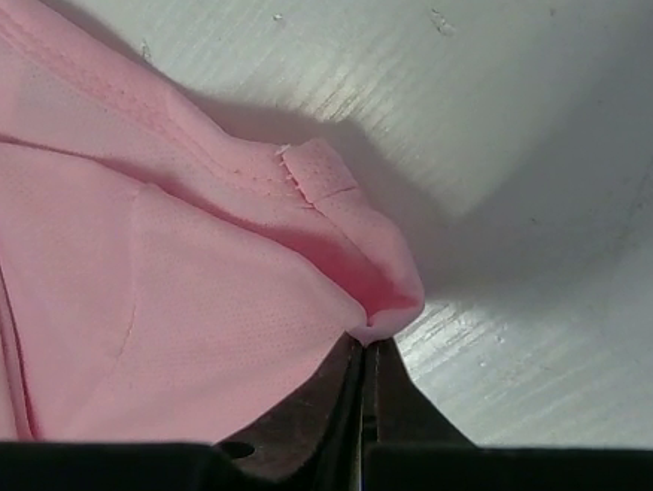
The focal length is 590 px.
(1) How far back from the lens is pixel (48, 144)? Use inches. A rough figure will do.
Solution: approx. 7 inches
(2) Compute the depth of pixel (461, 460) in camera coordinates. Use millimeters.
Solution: approx. 33 millimeters
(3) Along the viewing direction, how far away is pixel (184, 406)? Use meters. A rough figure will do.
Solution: approx. 0.19 meters
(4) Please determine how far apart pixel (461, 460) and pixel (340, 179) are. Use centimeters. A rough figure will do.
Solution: approx. 12 centimeters
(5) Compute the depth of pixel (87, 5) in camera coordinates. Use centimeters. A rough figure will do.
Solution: approx. 16 centimeters
